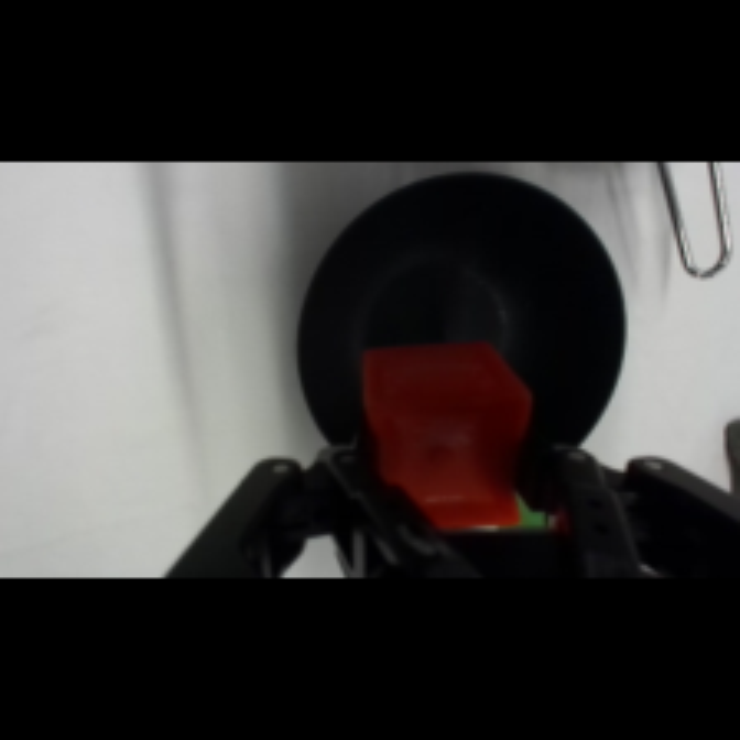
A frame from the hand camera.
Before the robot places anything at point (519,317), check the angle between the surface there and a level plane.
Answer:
~35 degrees.
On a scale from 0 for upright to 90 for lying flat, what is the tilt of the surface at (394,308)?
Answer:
~89 degrees.
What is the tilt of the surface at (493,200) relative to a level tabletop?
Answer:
~68 degrees.
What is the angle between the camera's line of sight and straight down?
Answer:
~11 degrees.
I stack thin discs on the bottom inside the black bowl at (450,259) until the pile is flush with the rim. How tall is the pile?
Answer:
~0.06 metres.
